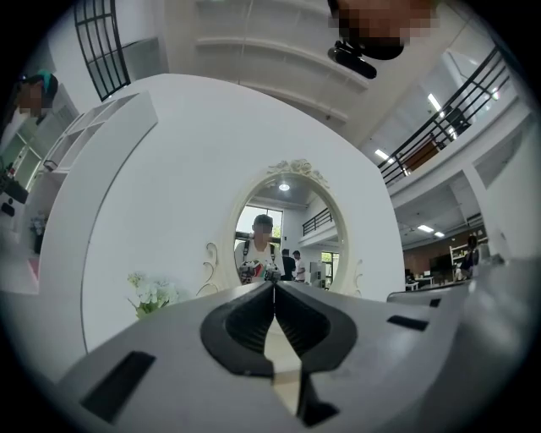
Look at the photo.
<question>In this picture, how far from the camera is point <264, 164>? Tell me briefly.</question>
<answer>Looks like 563 millimeters.</answer>
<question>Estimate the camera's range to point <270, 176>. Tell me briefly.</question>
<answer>Roughly 524 millimeters from the viewpoint.</answer>
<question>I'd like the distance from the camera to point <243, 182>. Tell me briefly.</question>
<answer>Roughly 505 millimeters from the viewpoint.</answer>
